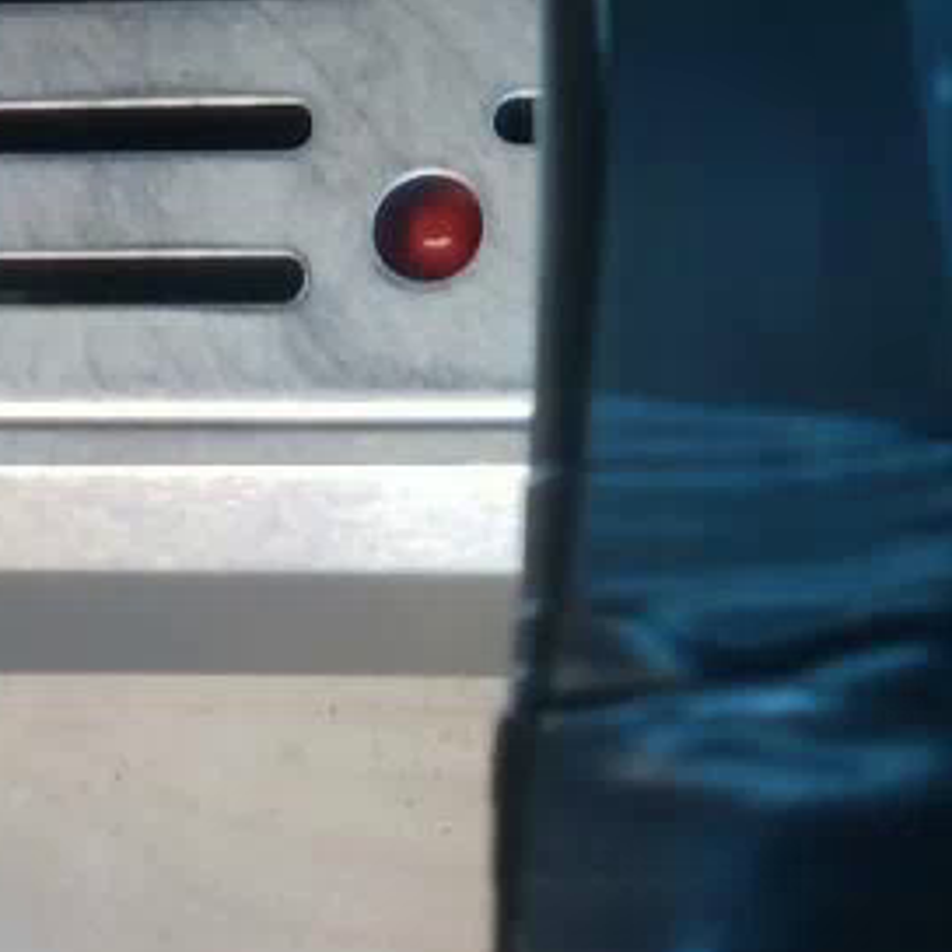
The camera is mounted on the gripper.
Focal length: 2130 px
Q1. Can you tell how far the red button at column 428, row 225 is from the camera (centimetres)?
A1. 20.8

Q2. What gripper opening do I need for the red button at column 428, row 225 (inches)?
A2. 0.4

